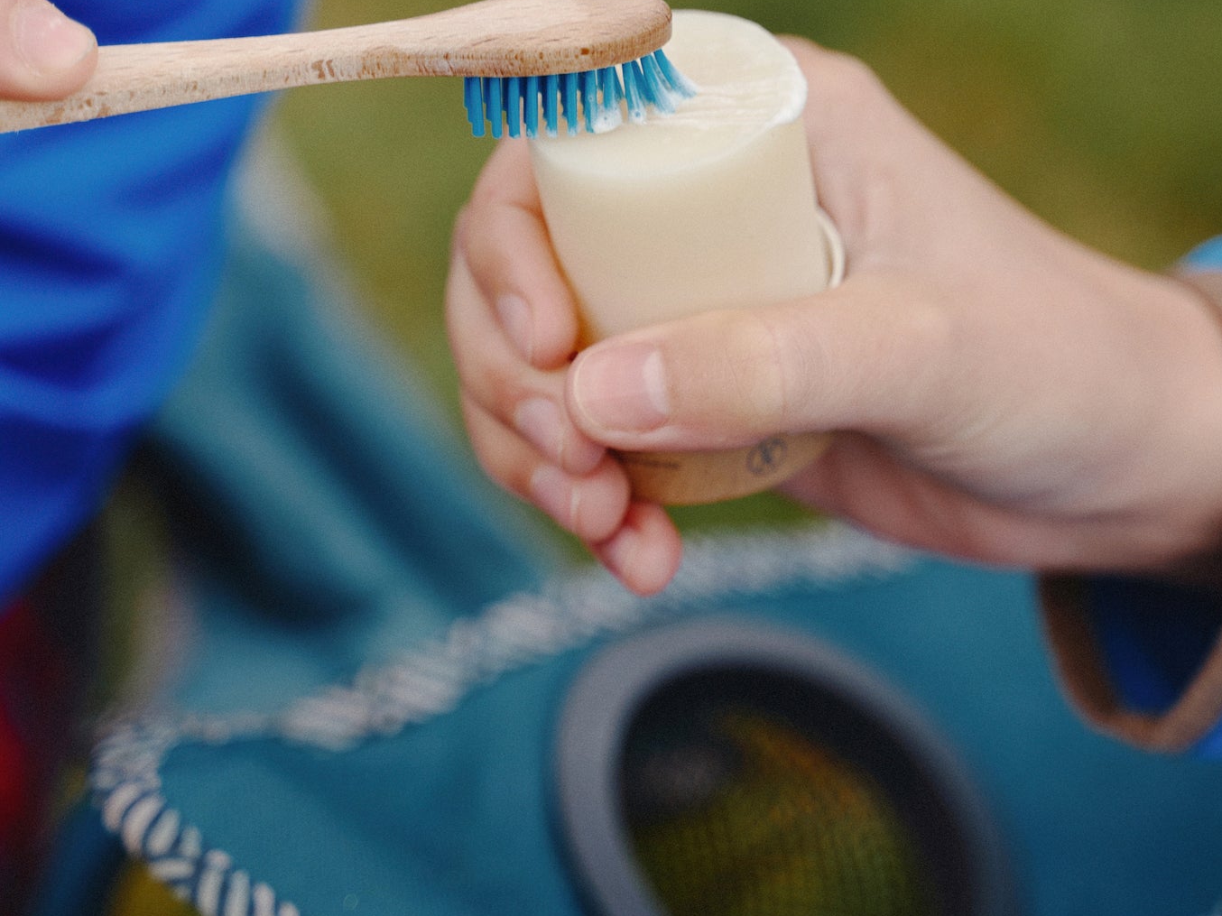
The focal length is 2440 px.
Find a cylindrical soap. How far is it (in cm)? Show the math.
Location: (695, 217)
Endpoints: (674, 501), (707, 13)
Span in the image = √((707 - 674)² + (501 - 13)²) = 489 px
Actual span ≈ 6.8 cm
Distance = focal length · actual span / span in the image = 2440 · 6.8 / 489 = 33.9 cm
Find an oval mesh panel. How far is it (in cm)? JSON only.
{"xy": [782, 865], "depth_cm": 41.8}
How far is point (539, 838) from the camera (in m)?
0.39
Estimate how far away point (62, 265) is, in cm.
41.4
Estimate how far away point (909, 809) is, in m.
0.43
